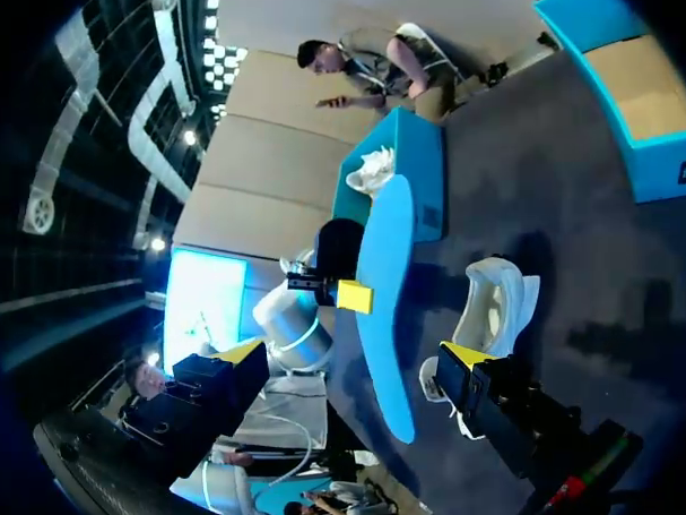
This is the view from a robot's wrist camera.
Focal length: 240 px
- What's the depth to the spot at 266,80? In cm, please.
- 194.8cm.
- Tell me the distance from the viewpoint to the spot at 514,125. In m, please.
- 0.313m.
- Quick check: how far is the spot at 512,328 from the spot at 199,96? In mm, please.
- 6715mm.
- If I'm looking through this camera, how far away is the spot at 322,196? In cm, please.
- 238.8cm.
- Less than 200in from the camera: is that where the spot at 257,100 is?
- Yep.
